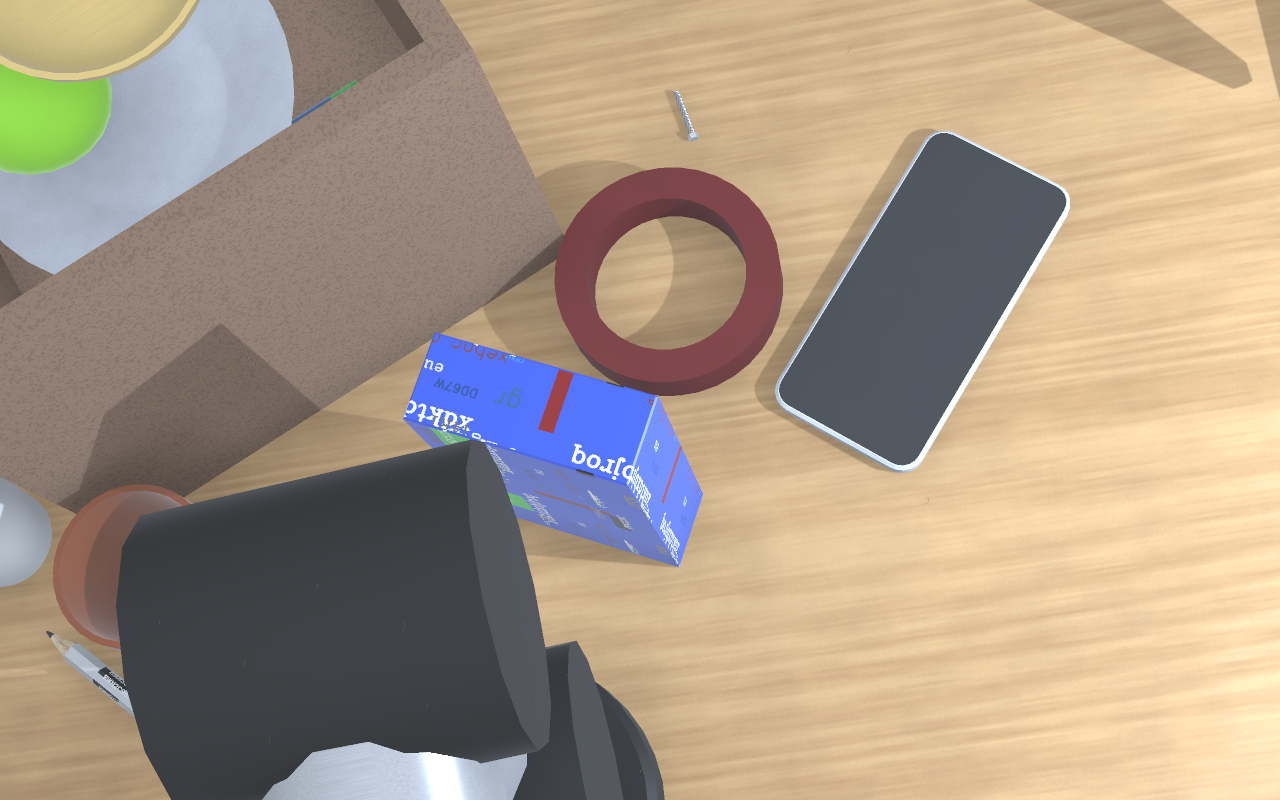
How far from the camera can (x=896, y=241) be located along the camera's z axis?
0.859 meters

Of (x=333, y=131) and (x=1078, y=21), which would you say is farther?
(x=1078, y=21)

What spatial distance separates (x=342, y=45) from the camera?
3.060 feet

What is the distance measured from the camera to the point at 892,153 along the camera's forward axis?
2.886 feet

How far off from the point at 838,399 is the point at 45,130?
376mm

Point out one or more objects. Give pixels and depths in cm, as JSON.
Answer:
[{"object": "phone", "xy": [922, 300], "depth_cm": 84.9}]

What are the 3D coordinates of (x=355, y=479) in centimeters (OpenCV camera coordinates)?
(-9.2, 2.6, 58.3)

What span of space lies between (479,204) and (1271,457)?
0.375 meters

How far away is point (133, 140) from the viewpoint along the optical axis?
0.843 metres

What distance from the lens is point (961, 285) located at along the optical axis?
849 millimetres

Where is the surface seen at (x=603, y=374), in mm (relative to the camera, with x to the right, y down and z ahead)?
(-18, -12, 868)

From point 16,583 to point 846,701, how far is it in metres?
0.406

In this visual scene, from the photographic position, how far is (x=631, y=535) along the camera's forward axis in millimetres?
791

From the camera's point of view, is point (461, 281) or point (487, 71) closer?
point (461, 281)

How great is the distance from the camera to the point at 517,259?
862mm

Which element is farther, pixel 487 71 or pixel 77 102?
pixel 487 71

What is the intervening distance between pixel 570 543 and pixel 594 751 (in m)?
0.160

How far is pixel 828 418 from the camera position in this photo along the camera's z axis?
0.840 m
